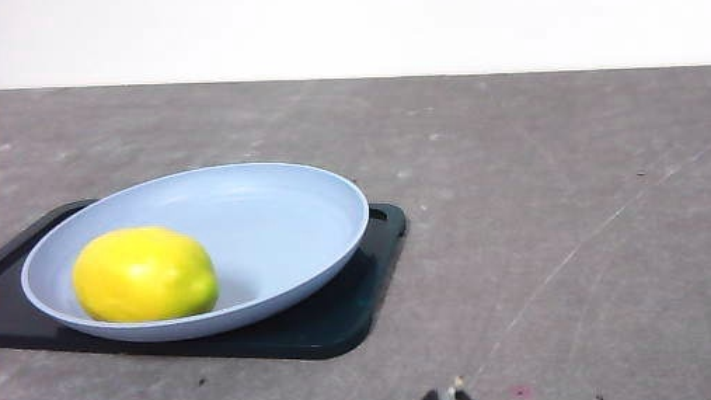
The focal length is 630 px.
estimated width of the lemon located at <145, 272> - 6.9 cm
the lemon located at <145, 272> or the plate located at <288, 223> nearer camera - the lemon
